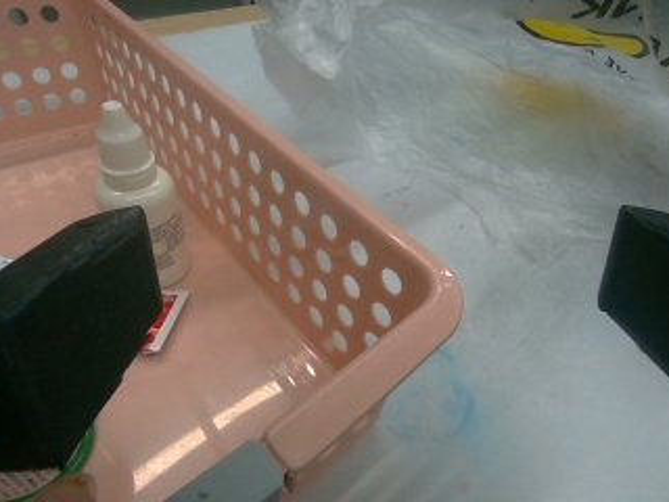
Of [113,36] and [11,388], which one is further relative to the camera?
[113,36]

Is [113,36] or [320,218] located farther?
[113,36]

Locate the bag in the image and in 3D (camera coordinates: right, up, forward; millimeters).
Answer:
(542,116), at (173, 112, 367)

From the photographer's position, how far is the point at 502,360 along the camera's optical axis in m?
0.202

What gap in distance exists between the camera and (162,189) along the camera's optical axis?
0.187m

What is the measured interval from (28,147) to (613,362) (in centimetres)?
34.5

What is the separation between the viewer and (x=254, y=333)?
20.1cm

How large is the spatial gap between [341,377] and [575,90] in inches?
16.61

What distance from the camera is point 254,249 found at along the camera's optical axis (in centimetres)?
20.8

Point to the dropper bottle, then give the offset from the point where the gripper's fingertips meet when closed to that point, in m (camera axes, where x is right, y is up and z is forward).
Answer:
(139, 189), offset (-0.087, 0.020, 0.075)

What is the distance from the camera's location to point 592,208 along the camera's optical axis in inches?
11.31

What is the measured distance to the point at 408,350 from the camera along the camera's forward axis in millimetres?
106

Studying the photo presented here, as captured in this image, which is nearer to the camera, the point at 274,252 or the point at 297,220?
the point at 297,220

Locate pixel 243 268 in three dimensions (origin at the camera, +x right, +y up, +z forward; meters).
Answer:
(-0.044, -0.009, 0.224)

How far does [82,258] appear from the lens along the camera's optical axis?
6.6 cm

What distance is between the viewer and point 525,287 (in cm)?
23.4

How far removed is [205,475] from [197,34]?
0.438 m

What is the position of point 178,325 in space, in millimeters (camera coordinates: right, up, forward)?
(-68, -33, 202)

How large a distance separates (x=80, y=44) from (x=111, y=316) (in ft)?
0.881
